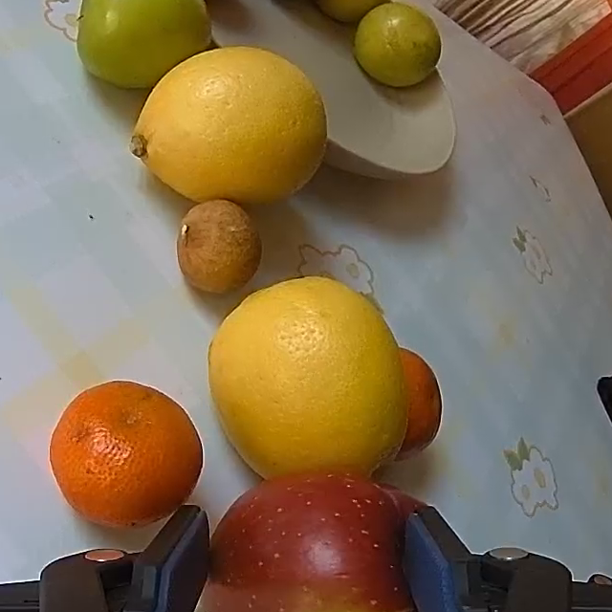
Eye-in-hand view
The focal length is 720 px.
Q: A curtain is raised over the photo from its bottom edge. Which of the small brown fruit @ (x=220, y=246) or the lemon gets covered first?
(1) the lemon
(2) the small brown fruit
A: 2
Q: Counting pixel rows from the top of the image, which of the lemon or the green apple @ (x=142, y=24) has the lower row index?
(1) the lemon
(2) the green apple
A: 2
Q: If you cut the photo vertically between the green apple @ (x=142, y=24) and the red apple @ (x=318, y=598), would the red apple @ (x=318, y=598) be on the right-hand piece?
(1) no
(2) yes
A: 2
